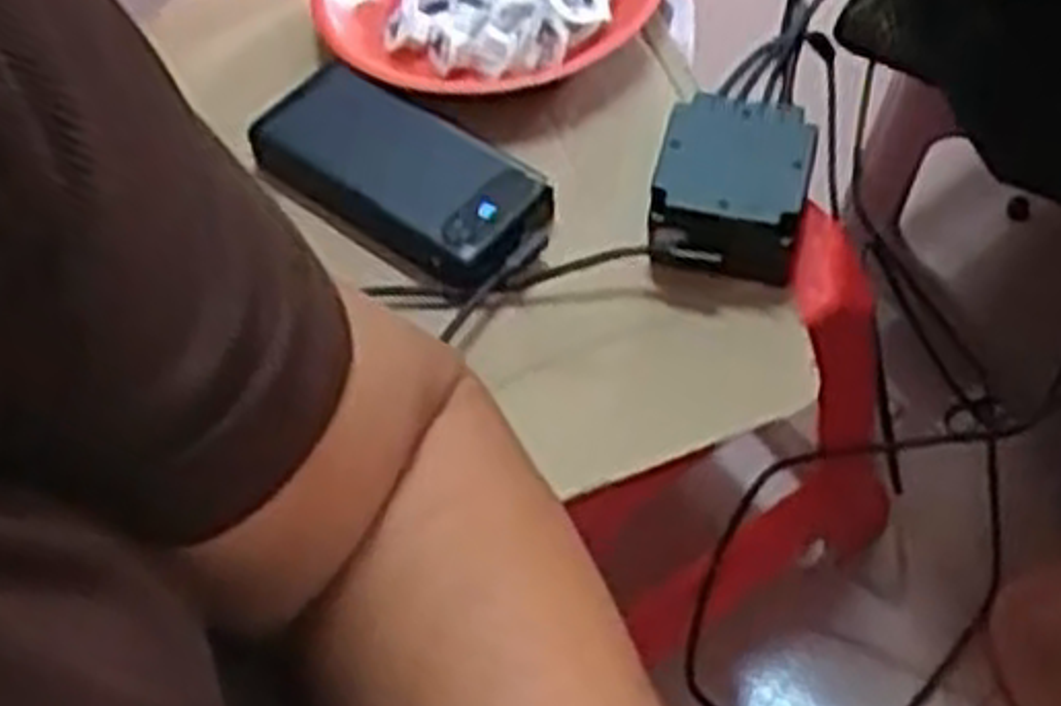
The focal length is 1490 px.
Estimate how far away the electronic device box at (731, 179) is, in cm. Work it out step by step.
Opposite edges: (756, 101), (720, 275)
Physical span ~ 8.8 cm
Apparent span = sqrt((756 - 720)**2 + (275 - 101)**2) = 178 px
Distance = focal length * physical span / apparent span = 1490 * 8.8 / 178 = 73.7 cm
